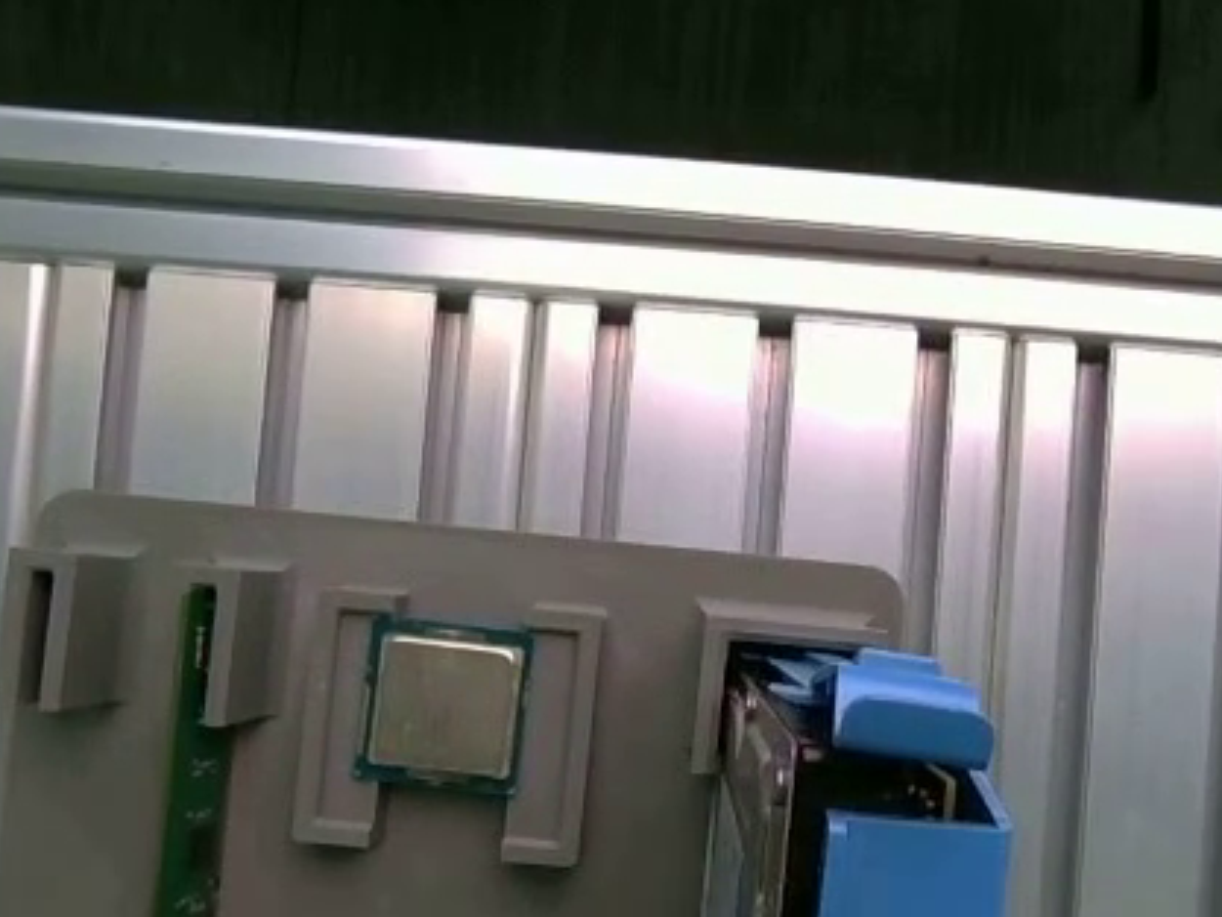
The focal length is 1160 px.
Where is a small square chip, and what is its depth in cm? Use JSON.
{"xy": [443, 681], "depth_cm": 25.5}
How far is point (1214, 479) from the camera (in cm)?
28.4
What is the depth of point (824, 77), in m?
1.10
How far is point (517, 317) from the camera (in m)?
0.28
